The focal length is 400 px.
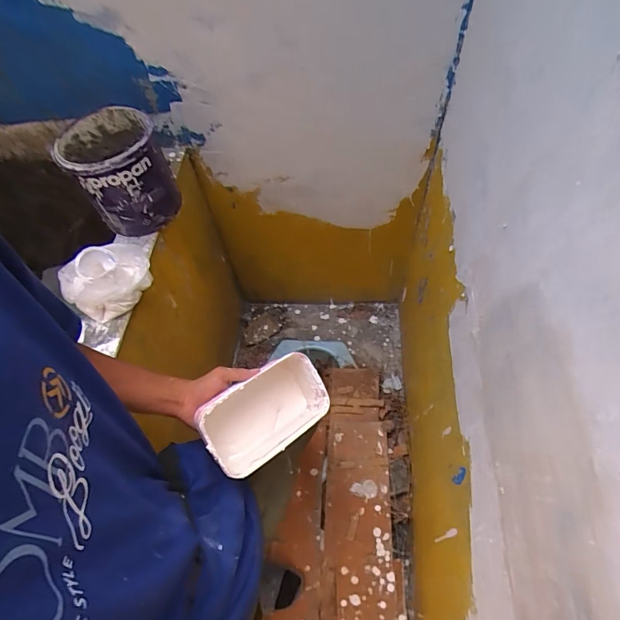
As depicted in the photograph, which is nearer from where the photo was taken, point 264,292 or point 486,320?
point 486,320

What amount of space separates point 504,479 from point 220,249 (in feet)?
3.229

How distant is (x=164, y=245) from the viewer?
897mm

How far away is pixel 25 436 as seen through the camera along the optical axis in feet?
0.851

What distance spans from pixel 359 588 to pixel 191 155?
4.165ft

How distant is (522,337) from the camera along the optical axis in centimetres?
50.5

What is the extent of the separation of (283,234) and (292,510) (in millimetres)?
858

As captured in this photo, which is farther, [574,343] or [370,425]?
[370,425]

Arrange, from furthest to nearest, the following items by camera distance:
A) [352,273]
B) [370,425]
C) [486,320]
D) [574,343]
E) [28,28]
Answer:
[352,273] > [370,425] > [28,28] > [486,320] > [574,343]

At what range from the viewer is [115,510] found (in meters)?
0.346

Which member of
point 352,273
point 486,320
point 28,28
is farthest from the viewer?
point 352,273

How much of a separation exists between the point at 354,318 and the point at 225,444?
1.006m

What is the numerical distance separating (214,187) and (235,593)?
903 mm

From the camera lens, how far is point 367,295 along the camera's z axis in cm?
152.5

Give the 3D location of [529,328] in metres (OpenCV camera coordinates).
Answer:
(0.267, 0.022, 0.482)

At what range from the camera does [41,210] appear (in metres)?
1.160

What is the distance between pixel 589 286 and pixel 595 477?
0.556 feet

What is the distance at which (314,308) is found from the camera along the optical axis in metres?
1.570

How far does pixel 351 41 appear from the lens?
2.828 ft

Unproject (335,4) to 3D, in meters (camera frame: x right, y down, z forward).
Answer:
(0.047, -0.564, 0.731)

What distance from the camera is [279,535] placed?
121.0cm

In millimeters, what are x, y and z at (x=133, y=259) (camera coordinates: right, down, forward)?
(-343, -99, 773)

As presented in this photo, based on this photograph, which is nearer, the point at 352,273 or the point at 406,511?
the point at 406,511
